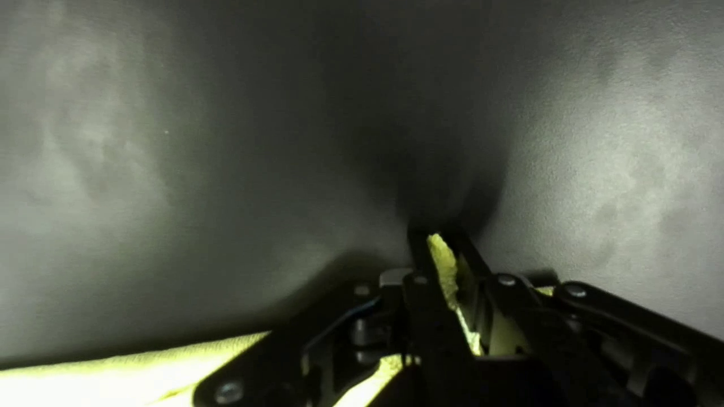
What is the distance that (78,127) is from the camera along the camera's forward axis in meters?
0.168

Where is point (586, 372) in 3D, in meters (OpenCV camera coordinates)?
(0.043, 0.033, 0.081)

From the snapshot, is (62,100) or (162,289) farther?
(162,289)

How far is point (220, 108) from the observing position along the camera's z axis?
16.1cm

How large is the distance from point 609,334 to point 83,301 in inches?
8.61

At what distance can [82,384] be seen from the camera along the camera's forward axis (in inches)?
8.03

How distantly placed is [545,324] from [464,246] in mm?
59

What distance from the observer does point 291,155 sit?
0.546ft

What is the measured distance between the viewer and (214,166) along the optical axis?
170 mm

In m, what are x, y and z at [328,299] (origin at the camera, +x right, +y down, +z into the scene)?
(-0.010, 0.026, 0.116)

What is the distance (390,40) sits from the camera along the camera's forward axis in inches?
5.83

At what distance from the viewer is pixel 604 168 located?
159 mm

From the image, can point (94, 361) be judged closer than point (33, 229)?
No

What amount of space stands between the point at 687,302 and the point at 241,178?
195 mm

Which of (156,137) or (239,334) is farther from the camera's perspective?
(239,334)

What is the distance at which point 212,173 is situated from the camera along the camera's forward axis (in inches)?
6.74

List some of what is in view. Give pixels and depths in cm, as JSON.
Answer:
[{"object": "towel", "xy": [130, 373], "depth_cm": 20.0}]
